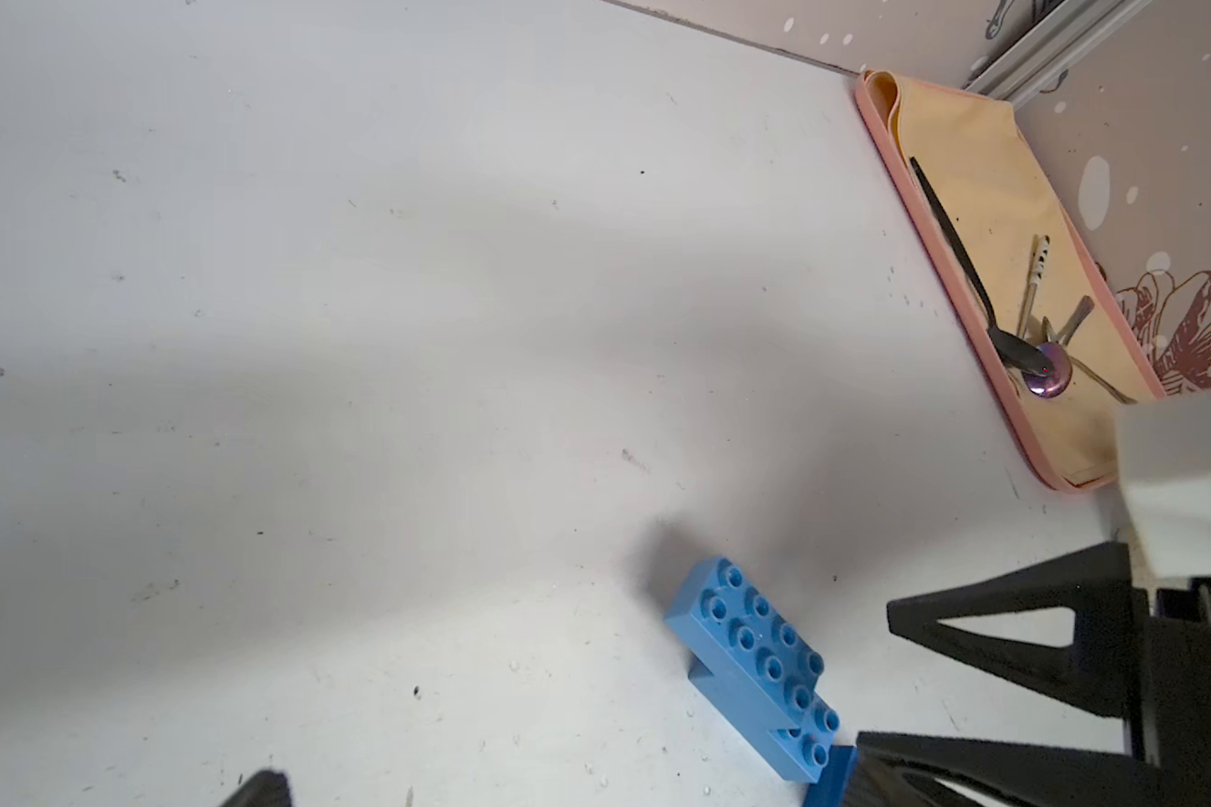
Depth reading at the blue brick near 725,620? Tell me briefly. Looks like 24.0cm.
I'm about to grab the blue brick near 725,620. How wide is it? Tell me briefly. It's about 3.6cm across.
